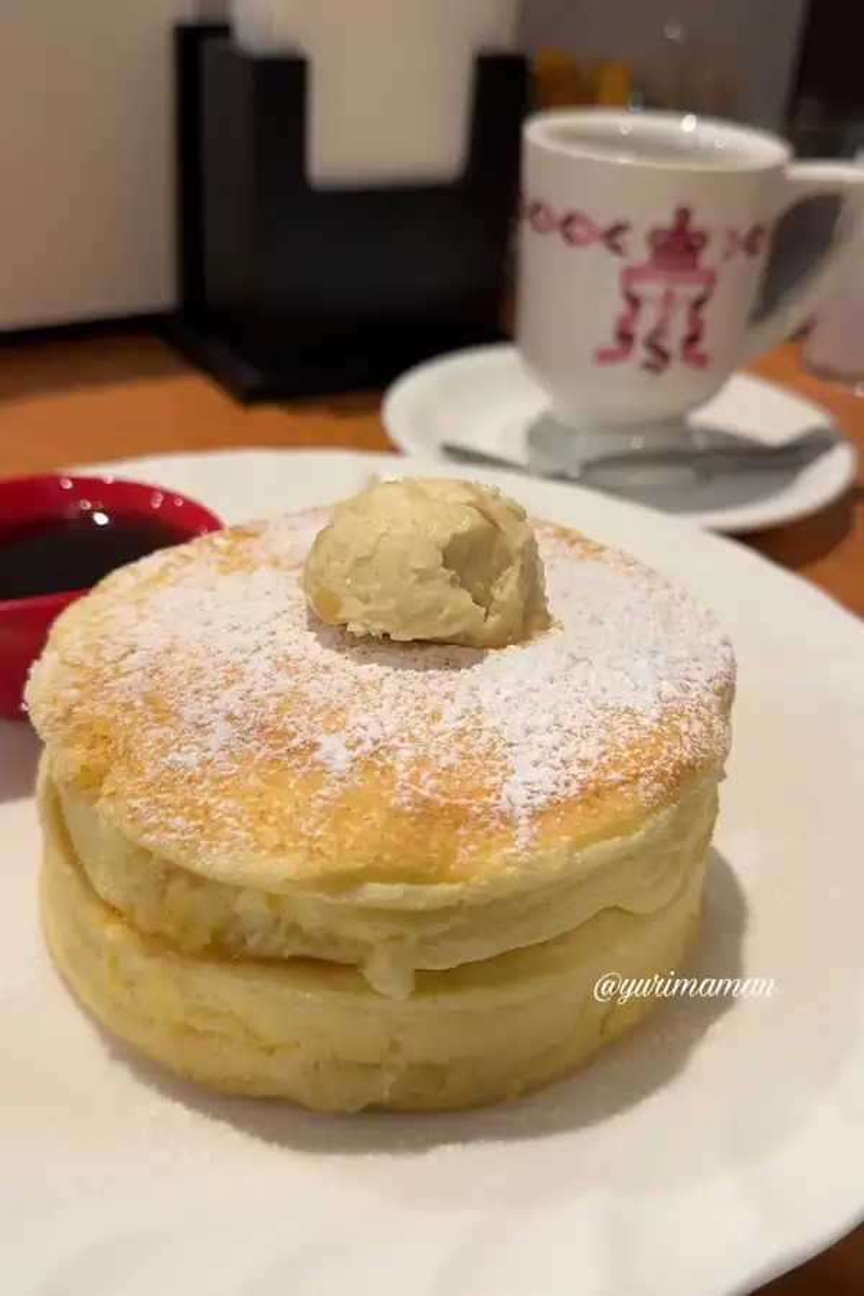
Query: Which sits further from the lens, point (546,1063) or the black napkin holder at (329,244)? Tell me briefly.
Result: Farther: the black napkin holder at (329,244)
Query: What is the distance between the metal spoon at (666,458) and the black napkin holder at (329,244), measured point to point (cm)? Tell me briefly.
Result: Roughly 13.8 cm.
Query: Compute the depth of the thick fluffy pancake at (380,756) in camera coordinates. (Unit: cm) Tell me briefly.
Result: I'd say 33.3 cm.
